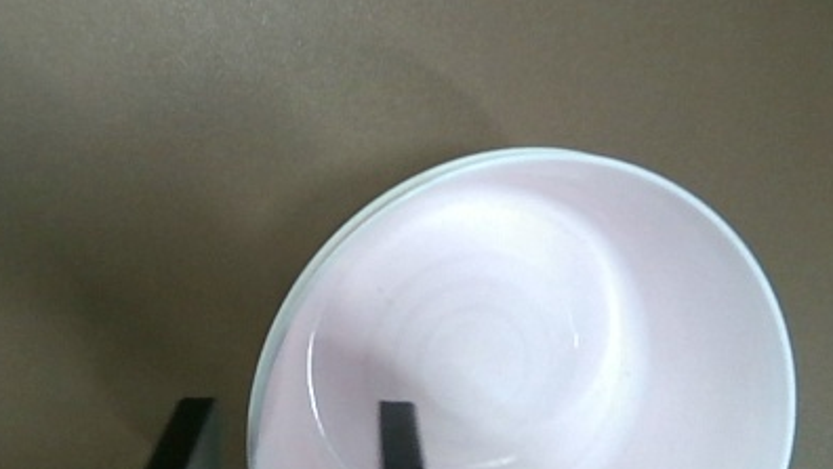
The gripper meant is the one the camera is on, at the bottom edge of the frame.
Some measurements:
Is my end effector aligned on the white bowl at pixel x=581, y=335 inside 4 cm?
=> no
Given the gripper's current pointing direction, how far ahead of the fingertips is the white bowl (cm)? No need to be exact.
=> 4 cm
